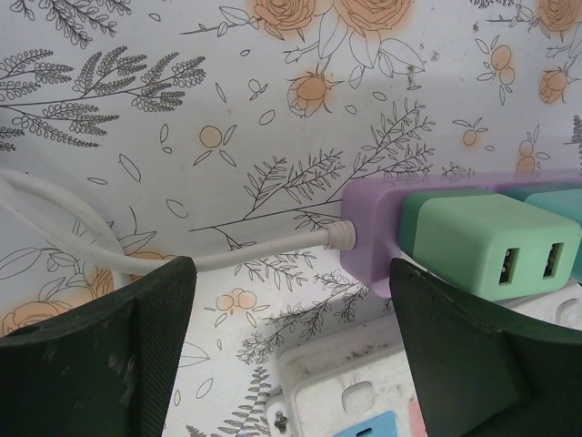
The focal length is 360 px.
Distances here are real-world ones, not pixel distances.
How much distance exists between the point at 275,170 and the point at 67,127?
0.08m

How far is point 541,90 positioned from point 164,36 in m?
0.19

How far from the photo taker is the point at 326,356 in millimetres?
168

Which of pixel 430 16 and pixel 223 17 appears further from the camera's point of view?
pixel 430 16

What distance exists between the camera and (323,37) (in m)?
0.15

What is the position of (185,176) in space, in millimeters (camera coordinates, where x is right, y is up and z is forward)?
(-43, 18, 152)

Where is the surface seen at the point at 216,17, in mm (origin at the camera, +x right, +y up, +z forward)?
(-28, 81, 142)

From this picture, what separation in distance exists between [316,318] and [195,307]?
0.202 ft

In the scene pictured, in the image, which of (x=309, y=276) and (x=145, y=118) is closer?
(x=145, y=118)

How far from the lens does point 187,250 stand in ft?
0.52

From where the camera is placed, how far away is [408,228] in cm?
13.8

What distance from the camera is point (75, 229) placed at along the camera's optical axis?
0.14 meters

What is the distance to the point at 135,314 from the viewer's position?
9.3 cm

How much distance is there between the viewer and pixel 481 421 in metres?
0.08

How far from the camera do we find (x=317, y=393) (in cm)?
15.7

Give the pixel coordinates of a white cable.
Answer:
(255,249)

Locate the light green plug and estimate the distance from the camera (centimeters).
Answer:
(482,241), 10.7 centimeters

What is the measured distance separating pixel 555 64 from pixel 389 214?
138 mm
